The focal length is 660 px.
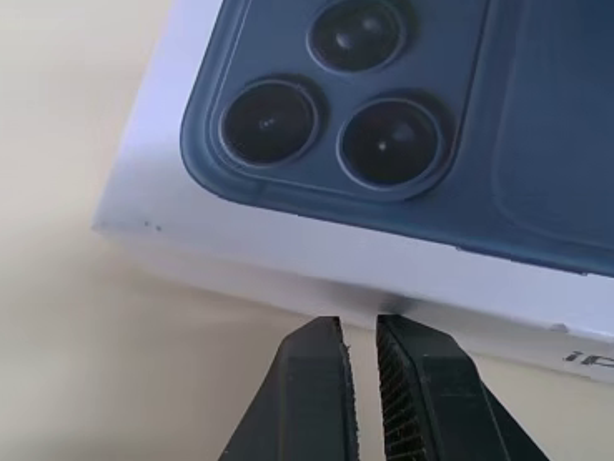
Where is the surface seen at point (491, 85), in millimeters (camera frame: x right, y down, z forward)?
(27, -21, 97)

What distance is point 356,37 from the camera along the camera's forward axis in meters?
0.104

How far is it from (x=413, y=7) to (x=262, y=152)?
0.108 ft

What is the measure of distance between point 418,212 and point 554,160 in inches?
0.78

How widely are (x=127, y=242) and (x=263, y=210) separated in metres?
0.022

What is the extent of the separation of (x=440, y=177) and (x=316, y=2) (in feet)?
0.119

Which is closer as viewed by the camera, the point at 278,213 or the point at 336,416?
the point at 336,416

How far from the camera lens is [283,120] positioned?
0.101 meters

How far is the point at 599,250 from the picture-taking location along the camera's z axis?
8.6cm

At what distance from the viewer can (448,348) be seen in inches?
3.04

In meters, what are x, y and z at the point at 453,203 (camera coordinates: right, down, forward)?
(0.020, -0.004, 0.092)

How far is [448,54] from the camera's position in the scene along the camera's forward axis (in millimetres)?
100

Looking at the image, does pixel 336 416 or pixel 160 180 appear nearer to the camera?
pixel 336 416

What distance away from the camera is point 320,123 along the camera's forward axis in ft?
0.327

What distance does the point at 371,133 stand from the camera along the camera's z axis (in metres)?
0.098

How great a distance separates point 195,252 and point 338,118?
0.029 metres

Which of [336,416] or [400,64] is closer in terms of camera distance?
[336,416]

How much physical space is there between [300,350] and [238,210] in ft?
0.086

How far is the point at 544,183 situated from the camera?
0.297 feet

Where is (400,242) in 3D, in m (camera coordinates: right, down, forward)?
(0.013, 0.002, 0.091)

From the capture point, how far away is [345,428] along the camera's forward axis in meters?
0.067
